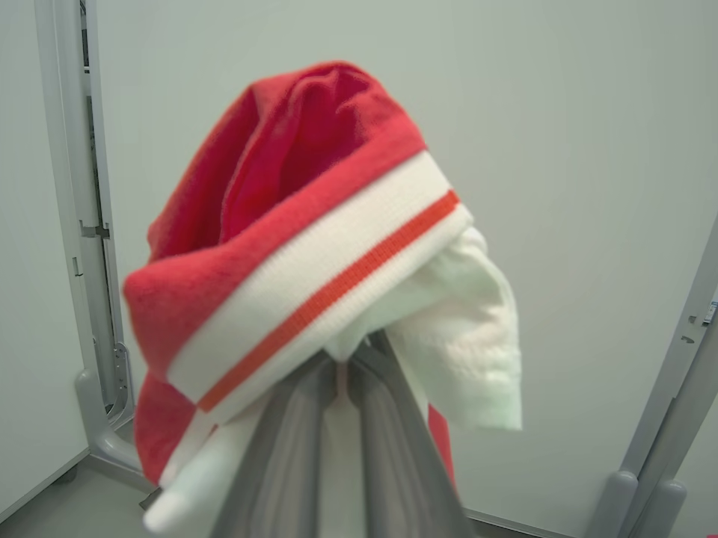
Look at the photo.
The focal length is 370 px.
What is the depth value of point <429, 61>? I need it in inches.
19.8
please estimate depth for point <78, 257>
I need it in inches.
23.7
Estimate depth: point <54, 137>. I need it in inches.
20.8
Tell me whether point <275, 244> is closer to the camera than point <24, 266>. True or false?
True
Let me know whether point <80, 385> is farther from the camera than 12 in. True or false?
True
